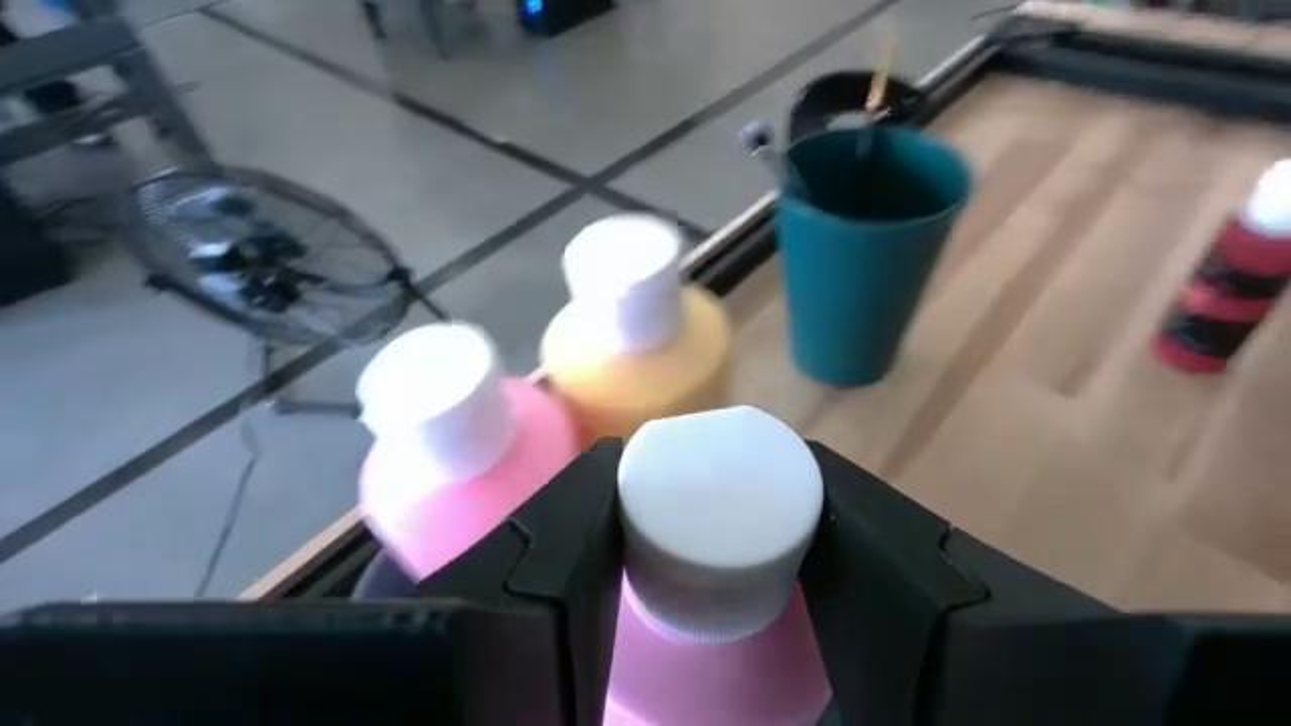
**Question:** With the teal cup as the destination, does the yellow bottle travel closer to the camera or farther from the camera?
**Answer:** farther

**Question:** Compared with the yellow bottle, which side is the teal cup on in the image, left or right?
**Answer:** right

**Question:** Which way in the image, up or down, should the robot move the teal cup to put it at the yellow bottle?
**Answer:** down

**Question:** Is the gripper opening of 10 cm too narrow to fit around the teal cup? Reply YES or NO.
**Answer:** NO

